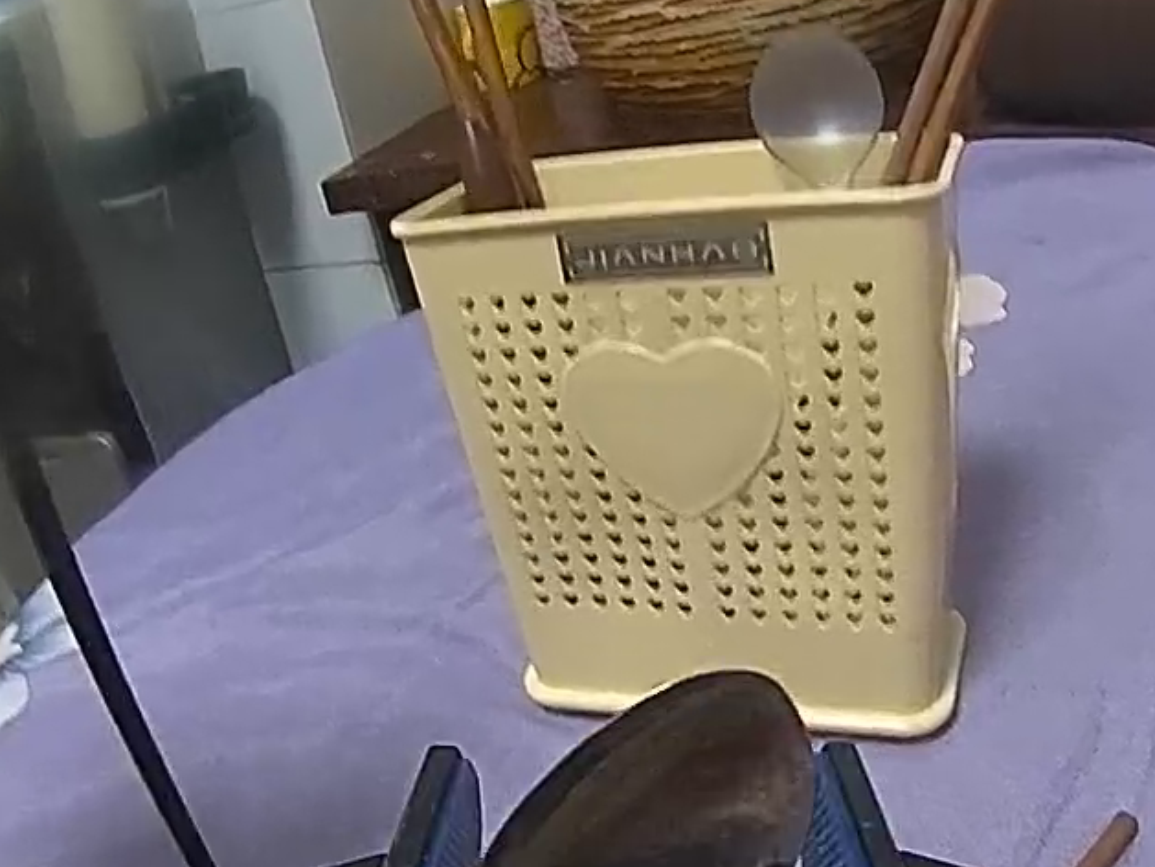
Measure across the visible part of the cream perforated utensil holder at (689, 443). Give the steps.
True span ≈ 13.2 cm
Edges: (461, 441), (953, 438)
Span in pixels = √((953 − 461)² + (441 − 438)²) = 492 px
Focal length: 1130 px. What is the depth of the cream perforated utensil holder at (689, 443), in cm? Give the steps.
Depth = focal length × true span / span in pixels = 1130 × 13.2 / 492 = 30.3 cm
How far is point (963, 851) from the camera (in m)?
0.277
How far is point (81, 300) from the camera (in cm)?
96.8
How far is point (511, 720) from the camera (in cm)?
35.3
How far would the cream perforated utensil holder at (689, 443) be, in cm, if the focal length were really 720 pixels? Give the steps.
Depth = focal length × true span / span in pixels = 720 × 13.2 / 492 = 19.3 cm
